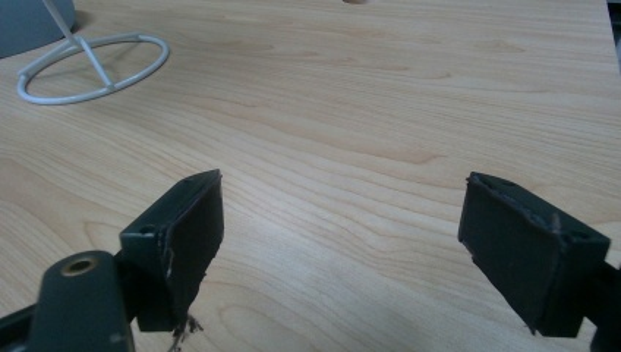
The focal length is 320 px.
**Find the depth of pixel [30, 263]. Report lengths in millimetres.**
154 millimetres.

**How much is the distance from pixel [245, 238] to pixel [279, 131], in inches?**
3.4 inches.

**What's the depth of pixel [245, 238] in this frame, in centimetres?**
15.4 centimetres.

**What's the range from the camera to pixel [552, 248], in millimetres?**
64 millimetres.

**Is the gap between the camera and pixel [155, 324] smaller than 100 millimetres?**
Yes.

